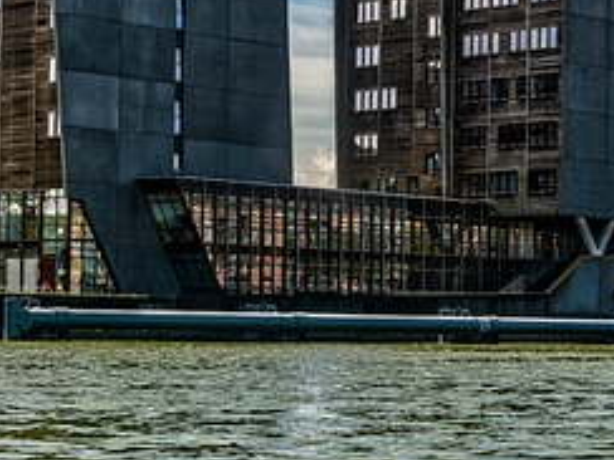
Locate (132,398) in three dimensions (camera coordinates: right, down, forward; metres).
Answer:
(-3.77, 3.66, 37.87)

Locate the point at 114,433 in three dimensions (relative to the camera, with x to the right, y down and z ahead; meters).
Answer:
(-3.08, 3.27, 28.07)

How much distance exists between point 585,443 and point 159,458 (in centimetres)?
718

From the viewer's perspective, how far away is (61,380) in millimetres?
45235

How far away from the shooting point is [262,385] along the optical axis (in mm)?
44371

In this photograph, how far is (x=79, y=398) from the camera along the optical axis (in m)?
37.6

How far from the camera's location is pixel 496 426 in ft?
101

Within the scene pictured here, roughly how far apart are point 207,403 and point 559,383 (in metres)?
15.1

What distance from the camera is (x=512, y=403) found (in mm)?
38207

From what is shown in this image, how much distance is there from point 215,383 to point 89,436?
59.3 feet

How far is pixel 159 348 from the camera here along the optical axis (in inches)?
3031

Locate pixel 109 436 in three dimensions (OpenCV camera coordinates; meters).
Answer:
(-3.10, 3.26, 27.57)

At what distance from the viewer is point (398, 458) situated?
23903 millimetres

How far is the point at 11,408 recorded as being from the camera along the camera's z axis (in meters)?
33.9

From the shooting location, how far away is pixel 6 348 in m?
73.2
